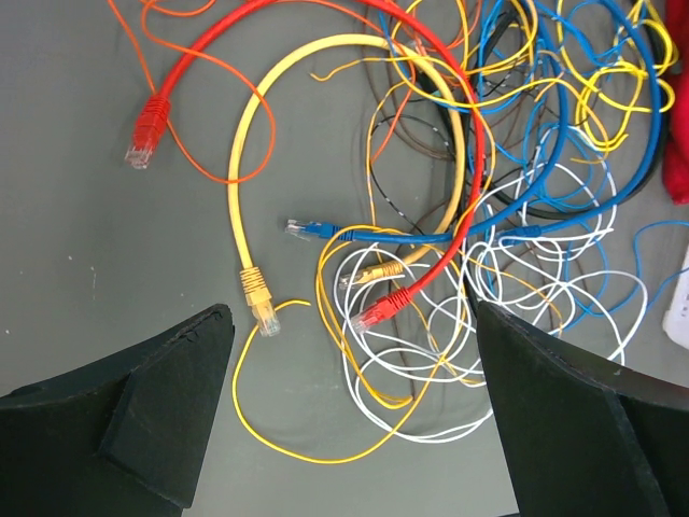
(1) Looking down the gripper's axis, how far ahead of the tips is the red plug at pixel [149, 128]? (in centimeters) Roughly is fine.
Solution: The red plug at pixel [149, 128]: 12 cm.
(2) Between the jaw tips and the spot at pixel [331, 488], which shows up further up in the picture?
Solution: In the picture, the jaw tips appear further up.
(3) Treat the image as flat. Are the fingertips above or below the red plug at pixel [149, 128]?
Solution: In the image, the fingertips are below the red plug at pixel [149, 128].
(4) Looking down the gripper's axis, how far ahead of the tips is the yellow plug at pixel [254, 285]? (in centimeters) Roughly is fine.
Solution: The yellow plug at pixel [254, 285]: 7 cm.
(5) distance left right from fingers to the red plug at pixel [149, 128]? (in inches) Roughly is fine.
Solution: Estimate: 4 in left.
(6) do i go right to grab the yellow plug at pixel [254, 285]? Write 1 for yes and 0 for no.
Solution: 0
